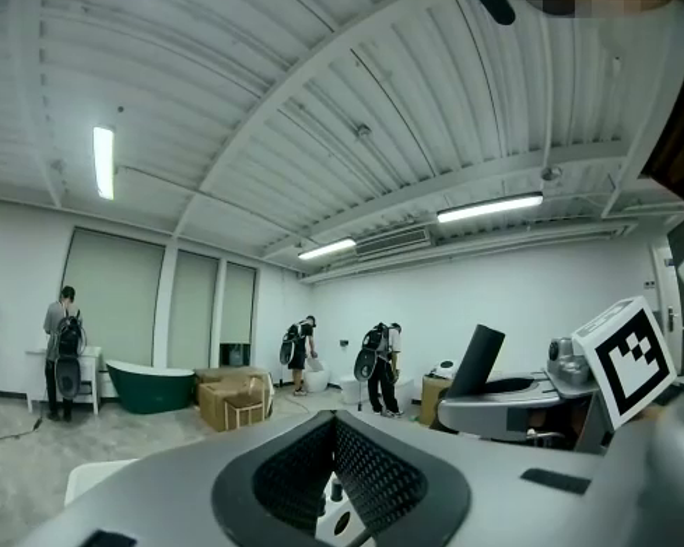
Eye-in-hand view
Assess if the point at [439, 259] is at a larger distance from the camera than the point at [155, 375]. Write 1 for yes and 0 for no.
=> 1
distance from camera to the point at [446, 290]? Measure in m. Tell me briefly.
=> About 3.51 m.
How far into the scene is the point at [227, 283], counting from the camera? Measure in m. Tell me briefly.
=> I'd estimate 3.85 m.
